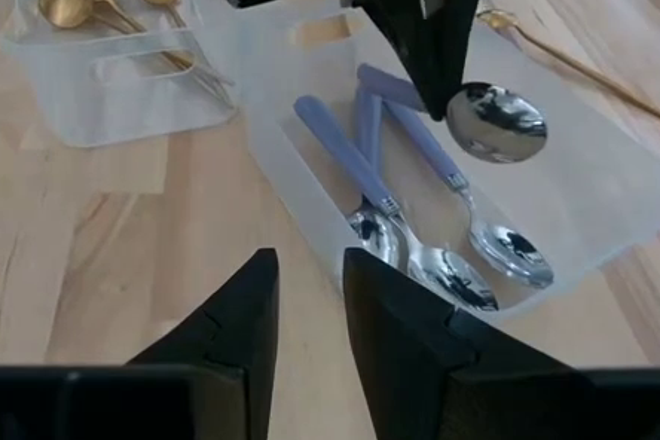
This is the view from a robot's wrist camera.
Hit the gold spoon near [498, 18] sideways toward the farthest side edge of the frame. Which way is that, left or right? left
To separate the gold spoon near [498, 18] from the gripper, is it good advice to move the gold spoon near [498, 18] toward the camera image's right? yes
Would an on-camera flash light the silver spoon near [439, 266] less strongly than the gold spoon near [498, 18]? no
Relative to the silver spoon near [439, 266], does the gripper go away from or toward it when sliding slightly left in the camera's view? away from
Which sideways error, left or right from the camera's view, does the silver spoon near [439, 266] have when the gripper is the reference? right
